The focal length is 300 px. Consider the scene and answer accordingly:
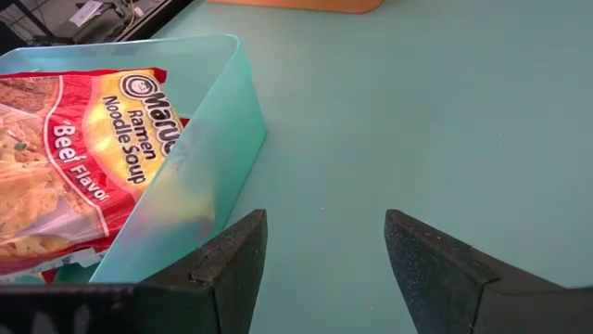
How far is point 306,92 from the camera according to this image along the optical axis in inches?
8.98

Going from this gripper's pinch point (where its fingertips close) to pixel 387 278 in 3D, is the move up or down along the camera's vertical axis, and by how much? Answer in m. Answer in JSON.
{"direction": "down", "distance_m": 0.031}

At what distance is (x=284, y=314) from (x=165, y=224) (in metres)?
0.069

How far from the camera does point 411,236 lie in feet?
0.276

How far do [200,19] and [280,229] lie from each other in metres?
0.291

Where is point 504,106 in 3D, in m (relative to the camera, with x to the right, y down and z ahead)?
(0.120, -0.037, 0.174)

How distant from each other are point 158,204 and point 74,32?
134.93 inches

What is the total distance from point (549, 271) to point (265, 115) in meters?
0.185

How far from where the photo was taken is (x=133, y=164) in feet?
0.521

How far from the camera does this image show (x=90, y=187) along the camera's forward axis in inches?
5.62

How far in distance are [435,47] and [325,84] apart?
0.084 m

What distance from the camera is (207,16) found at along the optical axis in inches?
13.56

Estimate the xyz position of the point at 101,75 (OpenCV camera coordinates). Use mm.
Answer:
(-125, -60, 188)

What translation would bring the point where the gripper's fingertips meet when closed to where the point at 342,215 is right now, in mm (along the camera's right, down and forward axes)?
(13, 6, 53)

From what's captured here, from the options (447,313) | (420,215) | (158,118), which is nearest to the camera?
(447,313)

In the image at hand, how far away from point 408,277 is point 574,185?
11.3 cm

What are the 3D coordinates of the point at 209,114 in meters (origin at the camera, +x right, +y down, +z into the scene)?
(-0.043, -0.027, 0.145)

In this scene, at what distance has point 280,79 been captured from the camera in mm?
245

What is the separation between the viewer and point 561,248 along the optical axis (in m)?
0.127

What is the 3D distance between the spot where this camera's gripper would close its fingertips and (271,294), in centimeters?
6.4

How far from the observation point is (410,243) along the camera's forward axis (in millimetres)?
85

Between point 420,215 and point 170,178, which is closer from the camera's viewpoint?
point 170,178

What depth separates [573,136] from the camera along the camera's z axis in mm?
153

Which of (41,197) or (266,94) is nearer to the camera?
(41,197)

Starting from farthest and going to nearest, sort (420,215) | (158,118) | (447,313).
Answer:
(158,118)
(420,215)
(447,313)

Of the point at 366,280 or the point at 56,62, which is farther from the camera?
the point at 56,62

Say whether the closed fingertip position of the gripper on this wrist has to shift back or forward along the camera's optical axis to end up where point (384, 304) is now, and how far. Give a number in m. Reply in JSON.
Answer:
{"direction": "forward", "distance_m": 0.024}
